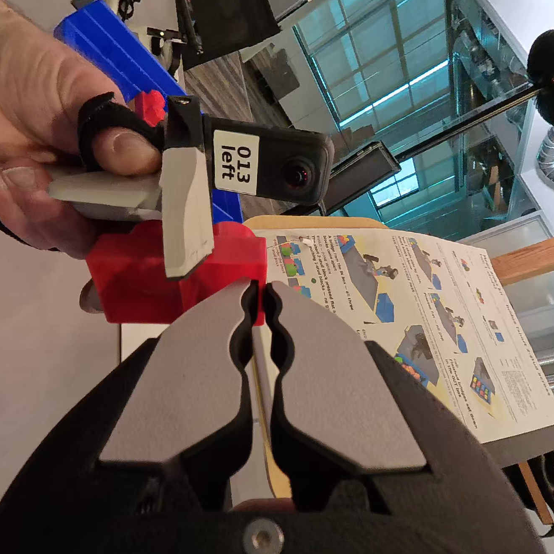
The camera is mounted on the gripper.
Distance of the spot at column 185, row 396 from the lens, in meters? 0.075
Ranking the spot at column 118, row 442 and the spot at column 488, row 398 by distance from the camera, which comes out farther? spot at column 488, row 398
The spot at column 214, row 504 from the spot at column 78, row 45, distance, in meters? 0.591
